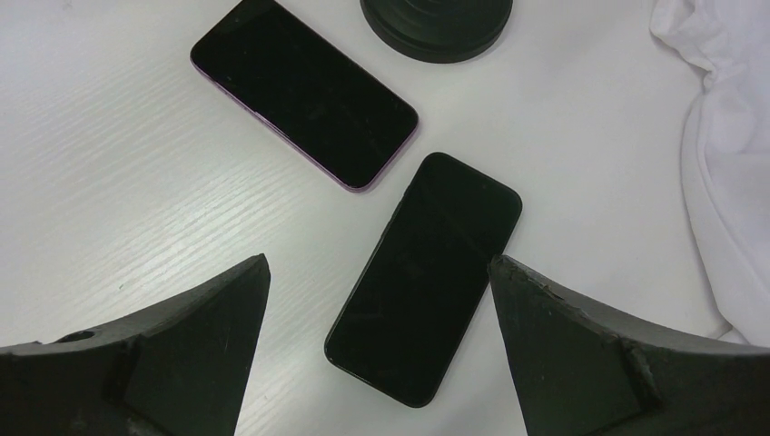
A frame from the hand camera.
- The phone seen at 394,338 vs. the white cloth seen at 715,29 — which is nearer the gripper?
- The phone
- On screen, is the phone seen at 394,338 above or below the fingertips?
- Below
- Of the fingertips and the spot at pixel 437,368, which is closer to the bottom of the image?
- The spot at pixel 437,368
